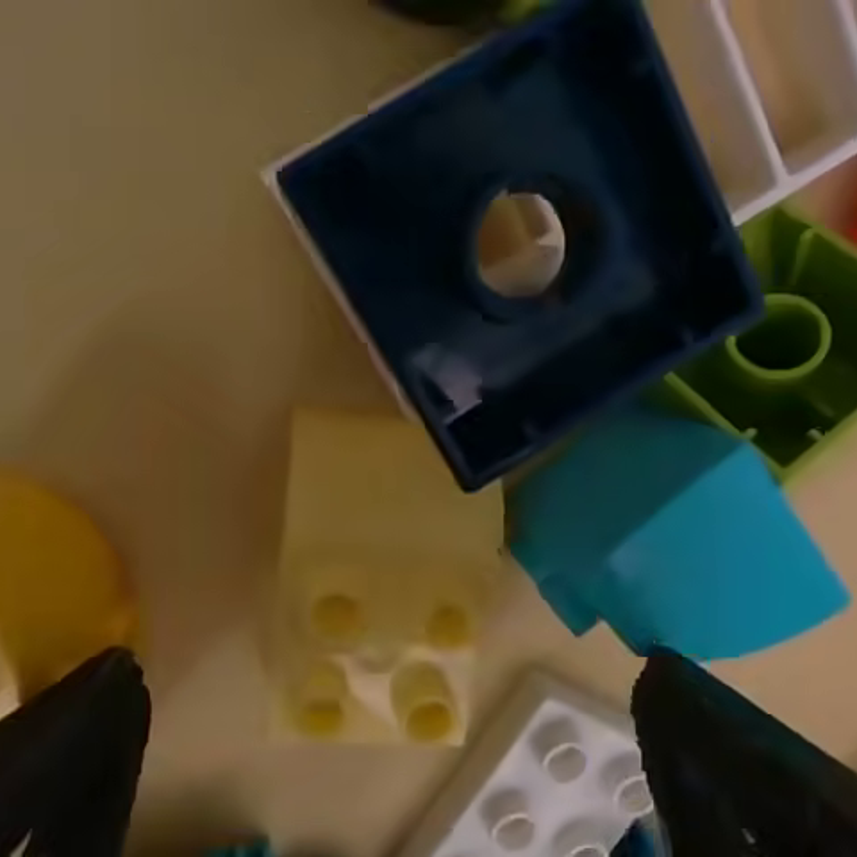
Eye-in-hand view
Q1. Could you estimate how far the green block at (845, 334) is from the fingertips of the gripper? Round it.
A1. 3 in

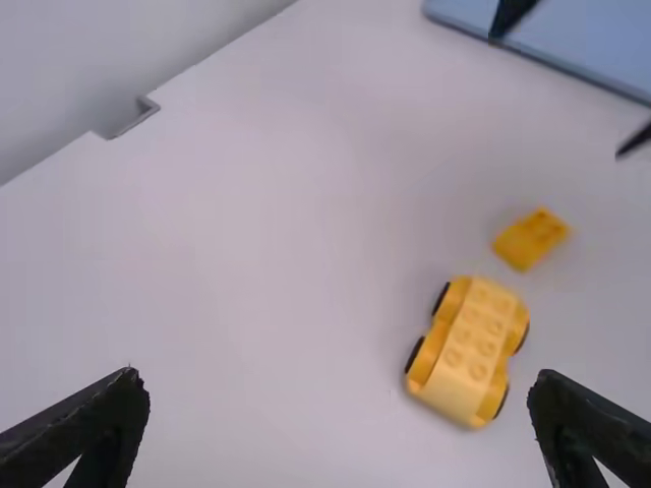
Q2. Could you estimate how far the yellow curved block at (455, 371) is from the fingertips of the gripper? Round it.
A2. 6 in

